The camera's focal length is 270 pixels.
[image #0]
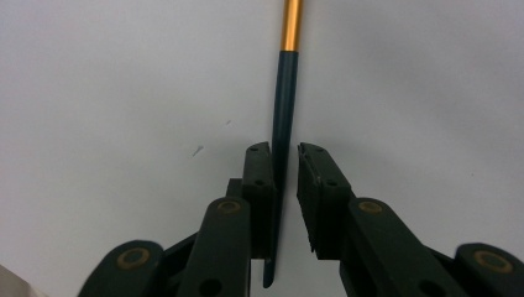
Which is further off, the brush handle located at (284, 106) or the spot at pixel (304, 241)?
The spot at pixel (304, 241).
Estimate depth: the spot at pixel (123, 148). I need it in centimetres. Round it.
Roughly 12 centimeters.
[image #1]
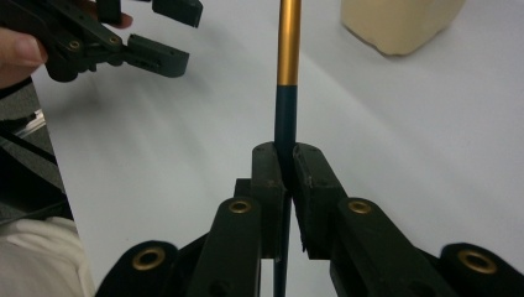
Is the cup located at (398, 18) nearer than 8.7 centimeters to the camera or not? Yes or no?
No.
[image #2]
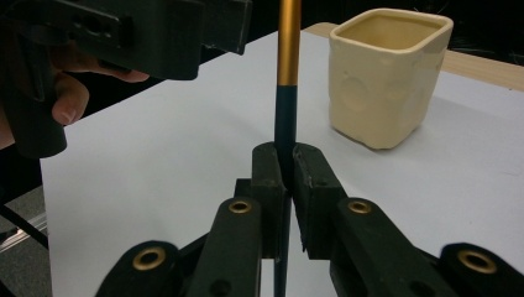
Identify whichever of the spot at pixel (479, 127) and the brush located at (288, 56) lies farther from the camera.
The spot at pixel (479, 127).
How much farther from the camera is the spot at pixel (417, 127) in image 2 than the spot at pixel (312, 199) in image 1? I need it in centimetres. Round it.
22 centimeters.
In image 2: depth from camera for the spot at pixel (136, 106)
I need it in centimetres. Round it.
Roughly 43 centimeters.
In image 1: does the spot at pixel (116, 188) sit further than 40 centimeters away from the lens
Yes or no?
No.
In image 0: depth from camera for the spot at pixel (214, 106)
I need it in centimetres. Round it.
Roughly 11 centimeters.
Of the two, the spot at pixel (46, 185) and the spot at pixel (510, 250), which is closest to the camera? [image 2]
The spot at pixel (510, 250).
